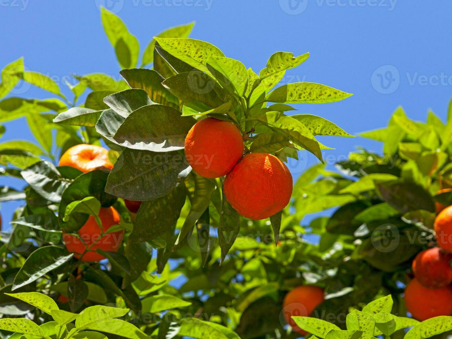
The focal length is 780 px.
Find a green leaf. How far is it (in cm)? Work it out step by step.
Position in the image: (305, 94)
Opposite edges: (268, 95), (350, 94)
Size in the image = sqrt((350 - 268)^2 + (95 - 94)^2) = 82 px
Actual size ≈ 9.0 cm
Distance = focal length * actual size / size in the image = 780 * 9.0 / 82 = 85.6 cm
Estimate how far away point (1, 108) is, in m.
1.271
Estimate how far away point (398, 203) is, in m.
1.237
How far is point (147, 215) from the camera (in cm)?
88.0
